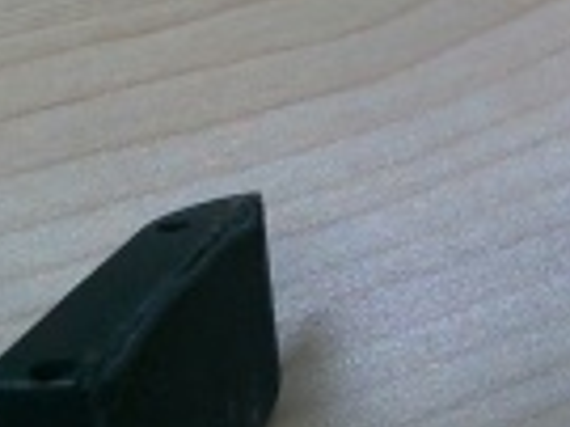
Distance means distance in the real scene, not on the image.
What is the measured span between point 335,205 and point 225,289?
3.9 centimetres

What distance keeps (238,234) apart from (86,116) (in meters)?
0.054

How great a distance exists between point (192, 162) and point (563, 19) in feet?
0.183

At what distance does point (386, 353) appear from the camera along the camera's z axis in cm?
11.2

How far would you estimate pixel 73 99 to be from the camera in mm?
138

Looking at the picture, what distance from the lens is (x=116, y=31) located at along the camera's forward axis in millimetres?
142

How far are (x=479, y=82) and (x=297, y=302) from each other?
3.9cm

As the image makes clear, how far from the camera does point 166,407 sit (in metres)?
0.077

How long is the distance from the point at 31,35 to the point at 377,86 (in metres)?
0.051

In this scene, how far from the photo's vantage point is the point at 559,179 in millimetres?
117

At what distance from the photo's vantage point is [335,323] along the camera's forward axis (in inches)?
4.54

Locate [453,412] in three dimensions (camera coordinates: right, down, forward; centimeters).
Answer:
(2.0, 2.3, 10.7)

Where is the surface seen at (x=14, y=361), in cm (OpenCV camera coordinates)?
(-1.8, 1.0, 7.2)

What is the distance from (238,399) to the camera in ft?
0.290

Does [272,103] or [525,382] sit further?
[272,103]

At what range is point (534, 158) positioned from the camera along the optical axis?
0.119 meters

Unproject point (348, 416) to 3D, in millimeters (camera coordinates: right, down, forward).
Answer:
(8, 24, 110)

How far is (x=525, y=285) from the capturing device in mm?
112
